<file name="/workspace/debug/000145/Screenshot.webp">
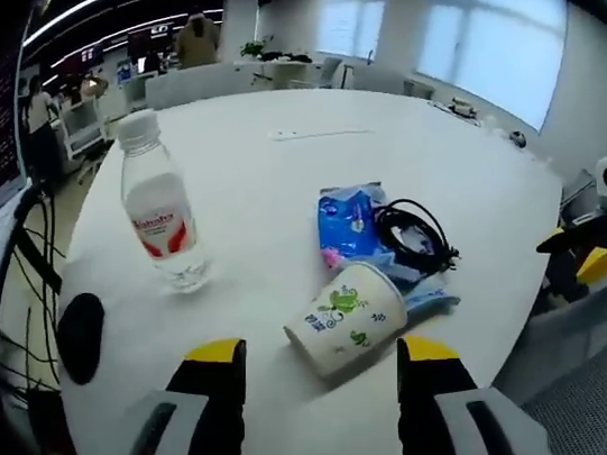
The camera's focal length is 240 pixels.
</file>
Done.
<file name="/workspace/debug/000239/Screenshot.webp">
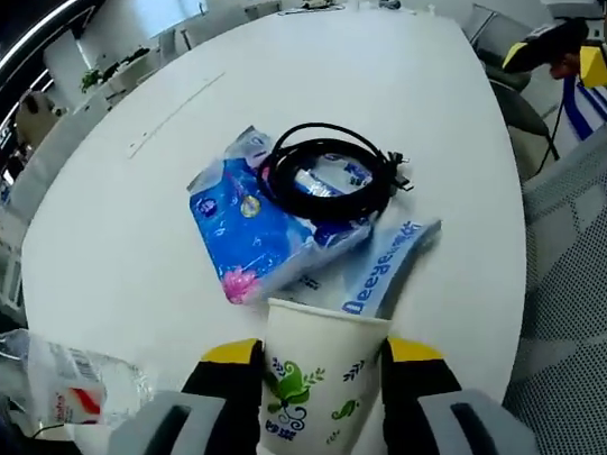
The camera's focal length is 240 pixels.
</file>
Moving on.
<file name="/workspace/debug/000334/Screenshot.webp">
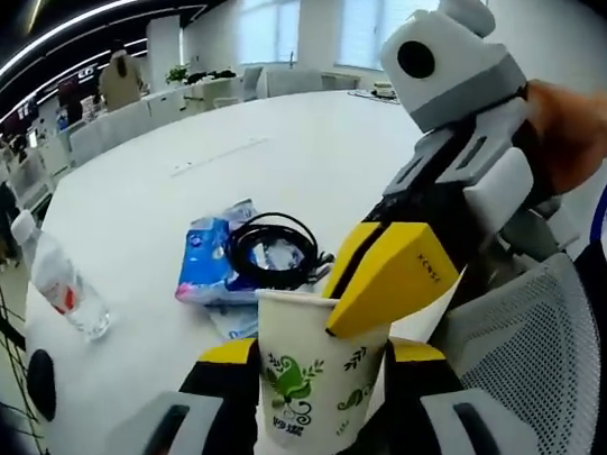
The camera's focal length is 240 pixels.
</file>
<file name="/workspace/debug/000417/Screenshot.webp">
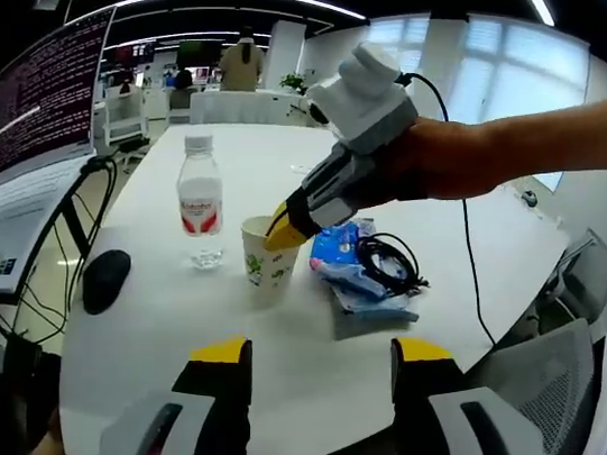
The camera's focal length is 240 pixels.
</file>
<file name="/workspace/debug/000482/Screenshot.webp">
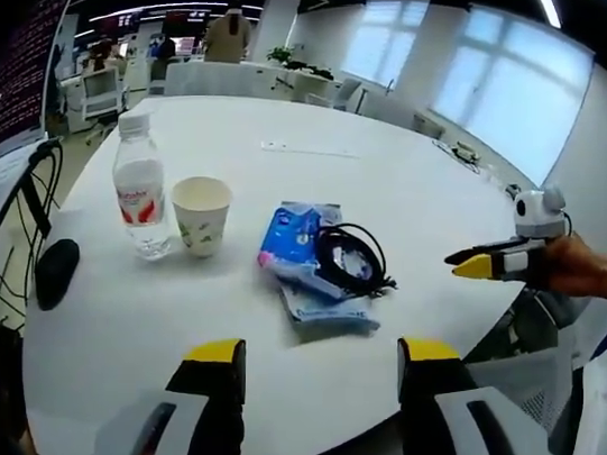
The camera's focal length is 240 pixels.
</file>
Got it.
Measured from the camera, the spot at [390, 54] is 277.3 cm away.
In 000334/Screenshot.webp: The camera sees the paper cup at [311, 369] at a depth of 8.3 cm.
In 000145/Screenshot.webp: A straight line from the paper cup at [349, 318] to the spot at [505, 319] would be 23.0 cm long.
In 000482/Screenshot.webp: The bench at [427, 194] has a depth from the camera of 60.9 cm.
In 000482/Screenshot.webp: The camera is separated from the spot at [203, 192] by 25.8 cm.
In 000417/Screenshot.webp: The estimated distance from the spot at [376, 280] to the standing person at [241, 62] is 283.1 cm.
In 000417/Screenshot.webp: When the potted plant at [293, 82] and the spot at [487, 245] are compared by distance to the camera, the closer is the spot at [487, 245].
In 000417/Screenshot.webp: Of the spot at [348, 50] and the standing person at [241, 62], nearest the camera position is the standing person at [241, 62].
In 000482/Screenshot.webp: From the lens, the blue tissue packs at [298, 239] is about 31.4 cm away.
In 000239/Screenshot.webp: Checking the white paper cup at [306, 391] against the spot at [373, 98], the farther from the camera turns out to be the spot at [373, 98].
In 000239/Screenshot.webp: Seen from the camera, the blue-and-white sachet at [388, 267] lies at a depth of 14.1 cm.
